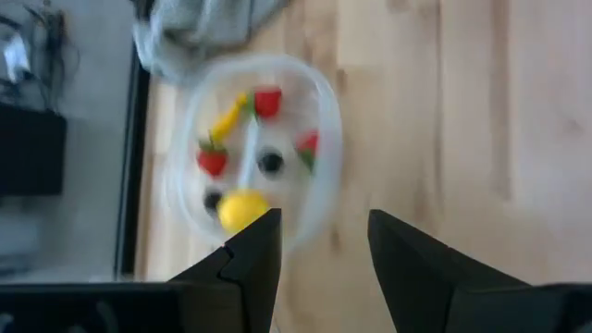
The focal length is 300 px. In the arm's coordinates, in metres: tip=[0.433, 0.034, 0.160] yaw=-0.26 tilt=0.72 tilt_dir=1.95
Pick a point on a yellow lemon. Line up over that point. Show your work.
Yellow lemon: at (242, 209)
Going straight down, the gripper lands at: (405, 228)
Offset right in the picture ≈ -0.140 m
Offset up in the picture ≈ 0.019 m
Picture right, in the arm's axes = (cos(yaw), sin(yaw)) = (cos(-0.26), sin(-0.26)) = (0.966, -0.257)
Picture up, in the arm's axes = (-sin(yaw), cos(yaw)) = (0.257, 0.966)
Move = offset right × picture right + offset up × picture up = -0.140 × (0.966, -0.257) + 0.019 × (0.257, 0.966) = (-0.130, 0.054) m
Target = tip + move = (0.433, 0.034) + (-0.130, 0.054) = (0.303, 0.088) m
Length of the move = √((-0.130)² + 0.054²) = 0.141 m
Already lined up (within 0.02 m)? 0.141 ≥ 0.02, so no
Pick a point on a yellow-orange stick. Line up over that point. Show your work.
Yellow-orange stick: at (228, 117)
Going straight down, the gripper lands at: (405, 228)
Offset right in the picture ≈ -0.167 m
Offset up in the picture ≈ 0.119 m
Picture right, in the arm's axes = (cos(yaw), sin(yaw)) = (cos(-0.26), sin(-0.26)) = (0.966, -0.257)
Picture up, in the arm's axes = (-sin(yaw), cos(yaw)) = (0.257, 0.966)
Move = offset right × picture right + offset up × picture up = -0.167 × (0.966, -0.257) + 0.119 × (0.257, 0.966) = (-0.131, 0.158) m
Target = tip + move = (0.433, 0.034) + (-0.131, 0.158) = (0.302, 0.192) m
Length of the move = √((-0.131)² + 0.158²) = 0.205 m
Already lined up (within 0.02 m)? 0.205 ≥ 0.02, so no
